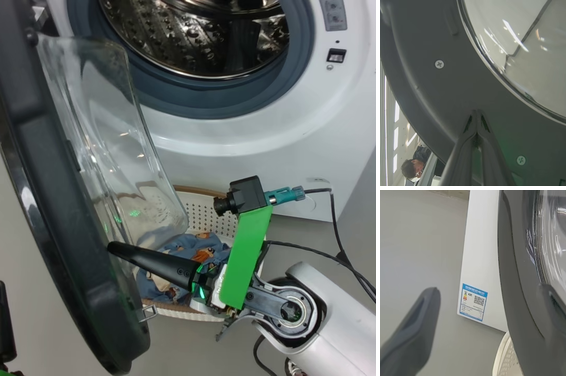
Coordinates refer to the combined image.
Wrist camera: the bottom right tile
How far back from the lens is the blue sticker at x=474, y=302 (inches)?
23.3
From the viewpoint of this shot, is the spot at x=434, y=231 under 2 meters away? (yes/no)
yes
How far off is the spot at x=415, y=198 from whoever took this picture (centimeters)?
111.0
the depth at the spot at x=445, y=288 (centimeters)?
72.2
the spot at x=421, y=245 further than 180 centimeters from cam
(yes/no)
no
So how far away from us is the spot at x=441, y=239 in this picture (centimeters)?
89.8
